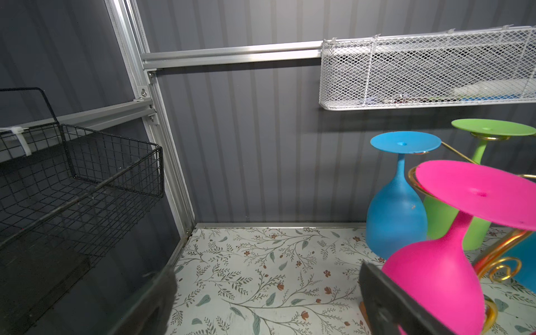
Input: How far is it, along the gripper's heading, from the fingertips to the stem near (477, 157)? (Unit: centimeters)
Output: 18 centimeters from the fingertips.
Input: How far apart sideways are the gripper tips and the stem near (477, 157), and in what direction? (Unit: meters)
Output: About 0.30 meters to the right.
